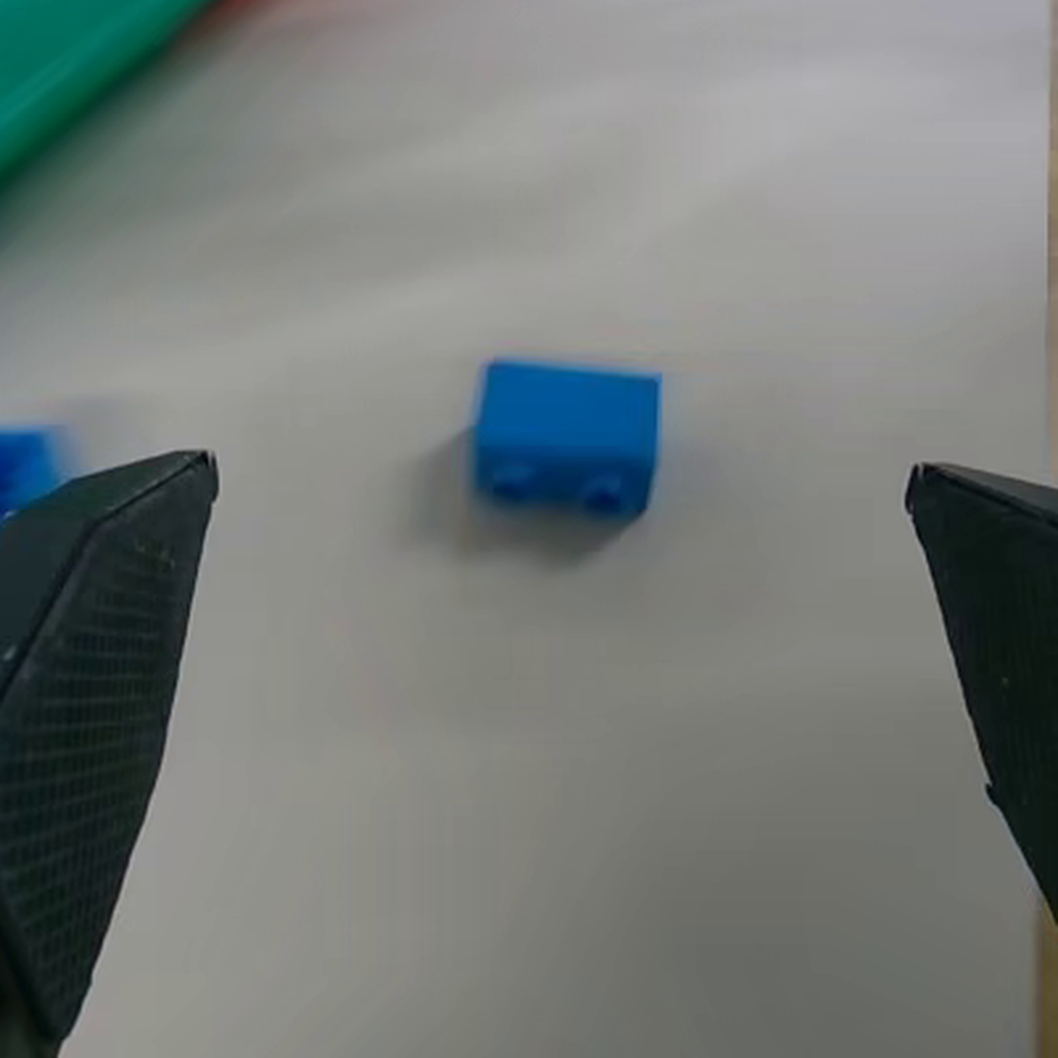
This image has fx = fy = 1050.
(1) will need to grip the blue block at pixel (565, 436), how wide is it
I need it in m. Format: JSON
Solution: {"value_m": 0.031}
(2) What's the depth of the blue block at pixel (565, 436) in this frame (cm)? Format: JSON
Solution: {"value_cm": 17.5}
